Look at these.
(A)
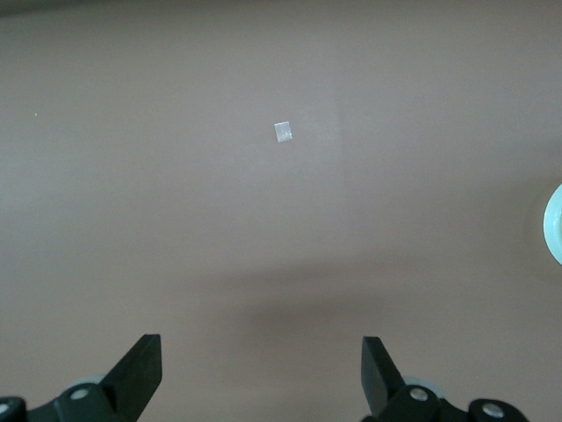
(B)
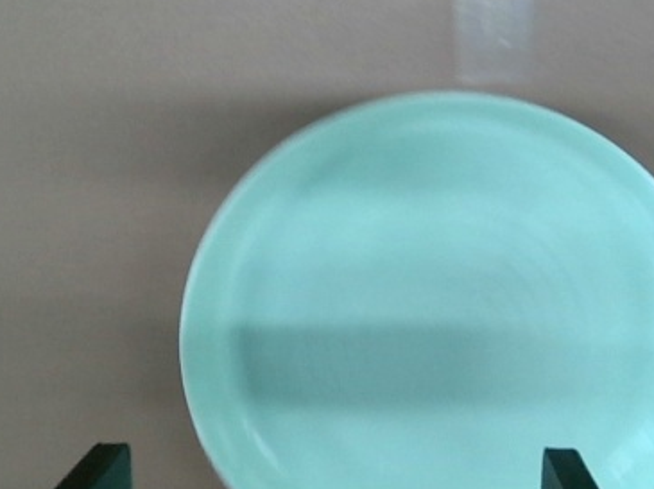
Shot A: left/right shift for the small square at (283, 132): right by 9 mm
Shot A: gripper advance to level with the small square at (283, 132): 413 mm
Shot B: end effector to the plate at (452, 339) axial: 95 mm
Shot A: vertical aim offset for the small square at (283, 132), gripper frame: up by 163 mm
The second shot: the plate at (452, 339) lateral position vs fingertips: right by 36 mm
